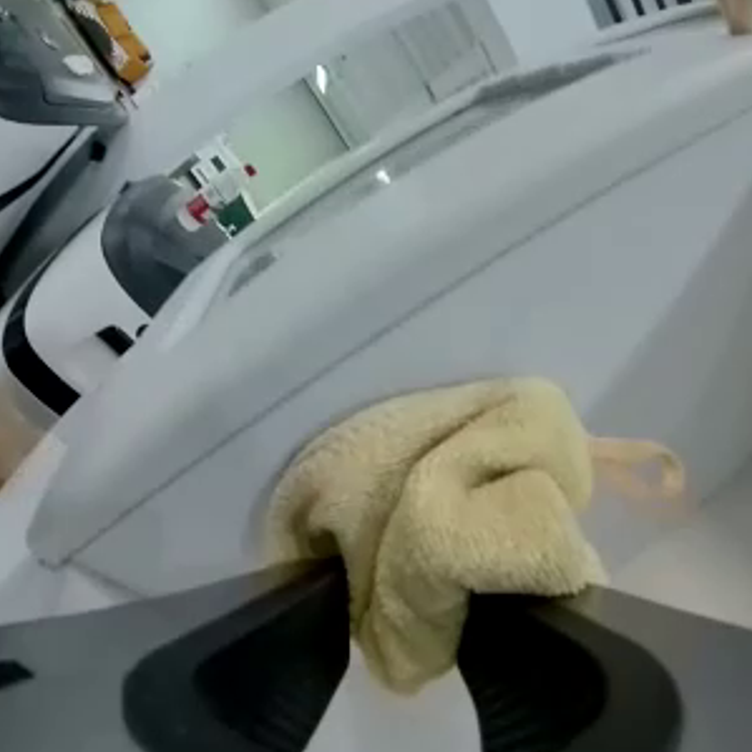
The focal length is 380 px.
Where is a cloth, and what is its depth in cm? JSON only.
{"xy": [451, 496], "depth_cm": 7.5}
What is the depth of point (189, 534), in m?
0.098
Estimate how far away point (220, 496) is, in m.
0.094
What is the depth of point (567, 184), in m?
0.076
